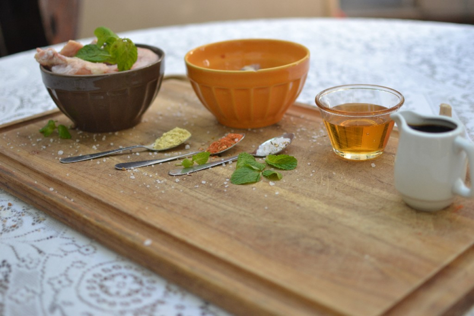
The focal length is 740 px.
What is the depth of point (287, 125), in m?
0.772
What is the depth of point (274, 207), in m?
0.619
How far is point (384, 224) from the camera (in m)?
0.589
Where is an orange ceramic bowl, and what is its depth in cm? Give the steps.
Location: (248, 85)
Edges: (191, 82), (305, 76)
Apparent span = √((305 − 191)² + (82 − 76)²) = 114 px
Physical span ≈ 11.7 cm
Distance from the camera = focal length × physical span / apparent span = 740 × 11.7 / 114 = 75.9 cm
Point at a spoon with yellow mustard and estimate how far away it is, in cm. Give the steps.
Location: (155, 146)
Edges: (61, 162), (190, 136)
Apparent span = √((190 − 61)² + (162 − 136)²) = 132 px
Physical span ≈ 13.0 cm
Distance from the camera = focal length × physical span / apparent span = 740 × 13.0 / 132 = 72.9 cm
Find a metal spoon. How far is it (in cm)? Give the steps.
Location: (115, 150)
Edges: (61, 160), (188, 139)
Apparent span = √((188 − 61)² + (160 − 139)²) = 129 px
Physical span ≈ 12.5 cm
Distance from the camera = focal length × physical span / apparent span = 740 × 12.5 / 129 = 71.7 cm
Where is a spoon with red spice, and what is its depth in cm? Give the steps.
Location: (211, 149)
Edges: (116, 168), (244, 136)
Apparent span = √((244 − 116)² + (168 − 136)²) = 132 px
Physical span ≈ 12.9 cm
Distance from the camera = focal length × physical span / apparent span = 740 × 12.9 / 132 = 72.3 cm
